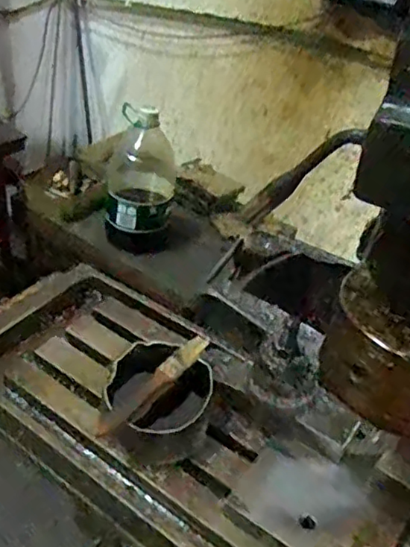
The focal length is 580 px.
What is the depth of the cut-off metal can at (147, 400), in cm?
57.6
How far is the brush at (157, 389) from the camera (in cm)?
55.3
